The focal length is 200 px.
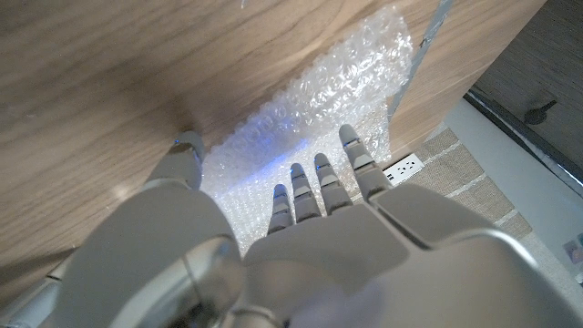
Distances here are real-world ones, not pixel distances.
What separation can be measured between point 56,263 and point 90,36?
0.194 m

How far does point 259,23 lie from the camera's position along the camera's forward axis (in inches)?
4.09

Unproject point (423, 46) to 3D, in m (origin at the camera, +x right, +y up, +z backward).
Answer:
(0.132, 0.109, -0.197)

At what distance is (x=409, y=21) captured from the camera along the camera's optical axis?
6.29 inches

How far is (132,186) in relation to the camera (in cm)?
14.7

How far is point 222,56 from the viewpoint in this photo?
108 mm

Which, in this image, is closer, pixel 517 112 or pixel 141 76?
pixel 141 76

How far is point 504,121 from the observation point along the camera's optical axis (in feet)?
4.281

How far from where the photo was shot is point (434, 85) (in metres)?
0.286

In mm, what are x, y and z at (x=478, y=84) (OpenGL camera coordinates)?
(1335, 546, -1413)

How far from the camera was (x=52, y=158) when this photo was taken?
10.5 cm

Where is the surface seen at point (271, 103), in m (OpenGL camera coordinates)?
(-0.011, 0.044, -0.147)

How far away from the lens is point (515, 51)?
46.36 inches

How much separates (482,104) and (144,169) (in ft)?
6.313

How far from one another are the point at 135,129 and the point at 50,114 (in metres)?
0.031

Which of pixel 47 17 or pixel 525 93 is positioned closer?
pixel 47 17

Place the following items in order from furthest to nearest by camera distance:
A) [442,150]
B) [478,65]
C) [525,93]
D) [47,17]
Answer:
[525,93] → [442,150] → [478,65] → [47,17]

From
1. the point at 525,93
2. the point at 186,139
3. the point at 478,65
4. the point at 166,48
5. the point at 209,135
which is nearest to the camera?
the point at 166,48

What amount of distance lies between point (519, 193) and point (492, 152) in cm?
24.8

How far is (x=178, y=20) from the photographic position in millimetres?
87

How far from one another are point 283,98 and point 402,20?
0.103m

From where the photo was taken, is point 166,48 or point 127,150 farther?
point 127,150
